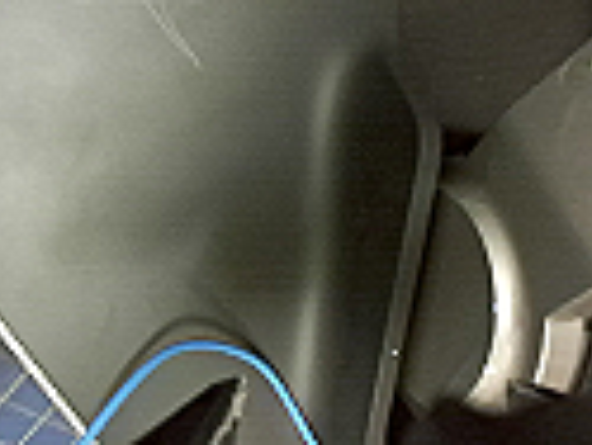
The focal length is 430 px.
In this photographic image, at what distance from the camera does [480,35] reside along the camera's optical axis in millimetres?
254

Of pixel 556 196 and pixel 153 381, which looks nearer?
pixel 556 196

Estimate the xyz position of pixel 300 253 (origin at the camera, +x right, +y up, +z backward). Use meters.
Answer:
(0.002, -0.015, -0.205)

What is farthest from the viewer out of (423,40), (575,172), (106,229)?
(423,40)

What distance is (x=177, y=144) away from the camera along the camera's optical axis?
0.185 metres

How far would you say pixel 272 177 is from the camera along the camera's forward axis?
0.650 feet

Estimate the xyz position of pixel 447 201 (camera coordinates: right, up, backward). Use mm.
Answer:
(63, 9, -175)

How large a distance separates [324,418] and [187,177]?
13.8 centimetres

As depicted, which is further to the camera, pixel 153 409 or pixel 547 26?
pixel 547 26

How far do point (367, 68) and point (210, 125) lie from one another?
0.246 ft

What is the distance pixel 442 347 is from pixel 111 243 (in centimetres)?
14.7

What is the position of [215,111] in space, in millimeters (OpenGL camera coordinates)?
(-35, 49, -188)

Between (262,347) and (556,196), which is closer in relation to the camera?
(556,196)

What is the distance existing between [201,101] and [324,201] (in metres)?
0.071

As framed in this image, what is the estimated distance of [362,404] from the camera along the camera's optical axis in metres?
0.201

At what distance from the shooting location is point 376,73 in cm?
19.1

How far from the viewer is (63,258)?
0.176 metres

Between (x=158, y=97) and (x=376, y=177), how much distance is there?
0.099m

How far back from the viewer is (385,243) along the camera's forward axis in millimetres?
185

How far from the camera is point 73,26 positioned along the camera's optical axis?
0.169m

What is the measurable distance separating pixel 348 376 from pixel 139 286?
0.107 m

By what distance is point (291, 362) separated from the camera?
21.0 cm

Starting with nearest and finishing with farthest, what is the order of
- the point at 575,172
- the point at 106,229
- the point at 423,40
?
the point at 575,172 → the point at 106,229 → the point at 423,40
